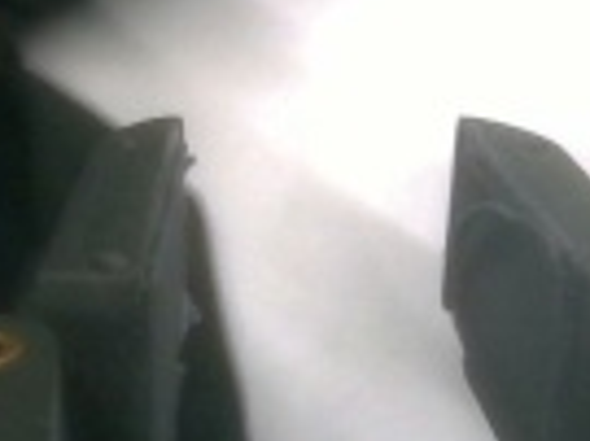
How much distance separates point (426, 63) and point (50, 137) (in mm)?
58

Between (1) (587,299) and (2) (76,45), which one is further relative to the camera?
(2) (76,45)

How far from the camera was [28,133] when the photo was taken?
143mm

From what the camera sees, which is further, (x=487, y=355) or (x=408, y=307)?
(x=408, y=307)

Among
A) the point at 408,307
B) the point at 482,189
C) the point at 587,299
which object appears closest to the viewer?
the point at 587,299

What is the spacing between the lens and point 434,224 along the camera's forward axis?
13.7 cm

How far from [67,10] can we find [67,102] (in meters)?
0.021

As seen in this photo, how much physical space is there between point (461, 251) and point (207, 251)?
0.166ft

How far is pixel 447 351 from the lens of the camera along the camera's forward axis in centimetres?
13.3

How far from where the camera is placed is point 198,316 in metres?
0.138

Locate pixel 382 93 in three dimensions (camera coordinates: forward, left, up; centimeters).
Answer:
(14.2, -1.3, 1.9)

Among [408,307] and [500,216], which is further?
[408,307]

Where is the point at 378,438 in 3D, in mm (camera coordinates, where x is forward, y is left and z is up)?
(132, -11, -29)

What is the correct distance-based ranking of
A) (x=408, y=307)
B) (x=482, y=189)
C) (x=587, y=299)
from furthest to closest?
(x=408, y=307) → (x=482, y=189) → (x=587, y=299)

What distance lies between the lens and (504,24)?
5.58 inches

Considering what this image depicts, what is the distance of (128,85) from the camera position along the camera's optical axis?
5.72 inches

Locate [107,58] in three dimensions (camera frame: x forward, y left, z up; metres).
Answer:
(0.149, 0.030, 0.026)

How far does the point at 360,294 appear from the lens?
0.447 feet

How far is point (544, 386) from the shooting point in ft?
0.260

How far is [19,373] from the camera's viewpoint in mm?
66

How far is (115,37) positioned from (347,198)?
46 millimetres

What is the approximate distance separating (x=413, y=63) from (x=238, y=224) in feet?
0.117
